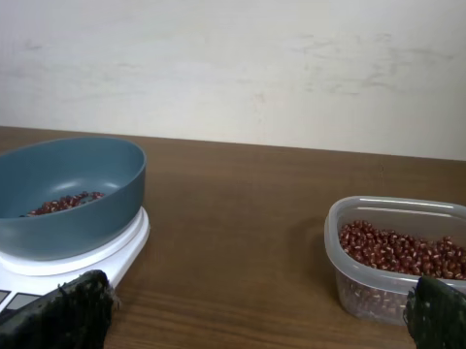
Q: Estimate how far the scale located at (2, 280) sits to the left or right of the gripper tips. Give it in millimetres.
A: 244 millimetres left
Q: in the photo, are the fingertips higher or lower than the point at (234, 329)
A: higher
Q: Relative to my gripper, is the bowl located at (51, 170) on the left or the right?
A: left
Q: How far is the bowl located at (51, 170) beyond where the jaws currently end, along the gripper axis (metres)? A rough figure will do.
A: 0.27 metres
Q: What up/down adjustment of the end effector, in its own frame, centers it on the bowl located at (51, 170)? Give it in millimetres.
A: 80 millimetres down
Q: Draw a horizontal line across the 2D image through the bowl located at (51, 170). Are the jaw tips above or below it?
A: below
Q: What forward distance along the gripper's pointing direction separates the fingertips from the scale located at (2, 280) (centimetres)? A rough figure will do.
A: 15 centimetres
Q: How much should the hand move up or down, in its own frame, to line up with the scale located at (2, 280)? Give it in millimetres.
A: 140 millimetres down
